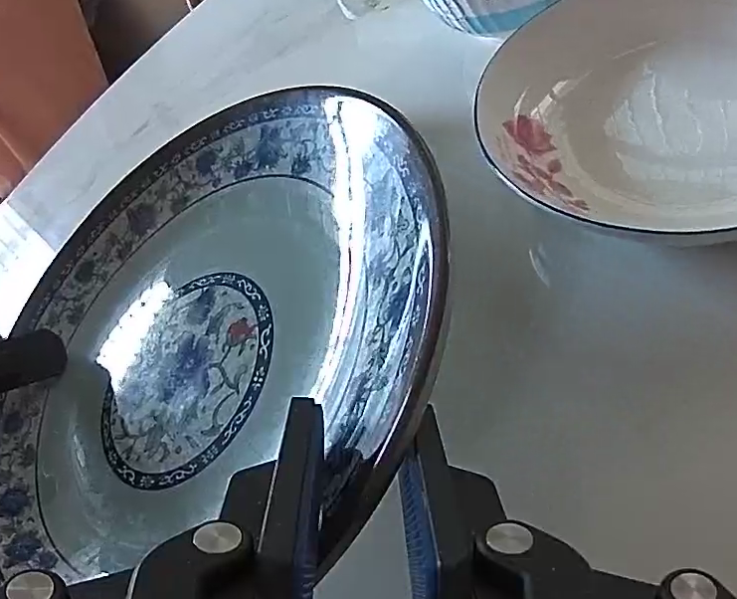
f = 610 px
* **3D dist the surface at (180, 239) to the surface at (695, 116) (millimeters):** 207
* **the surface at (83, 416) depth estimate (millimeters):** 207
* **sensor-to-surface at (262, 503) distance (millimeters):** 94
